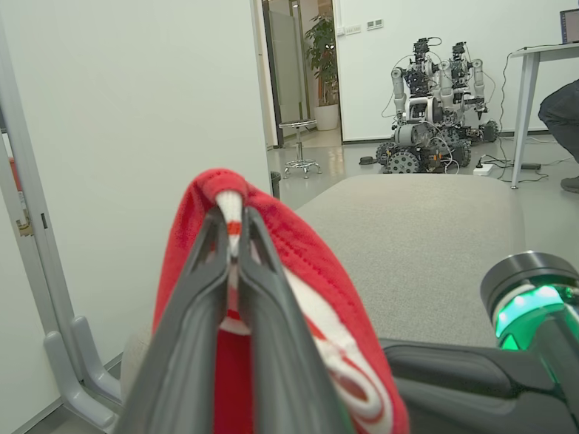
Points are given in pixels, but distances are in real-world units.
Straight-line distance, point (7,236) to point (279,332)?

approx 80 cm

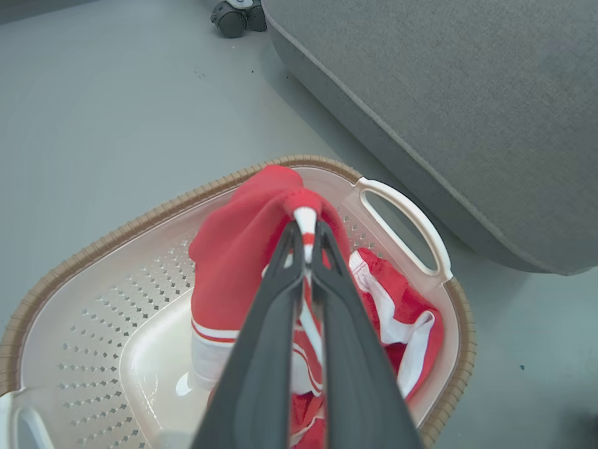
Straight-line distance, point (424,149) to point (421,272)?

approx 16 cm

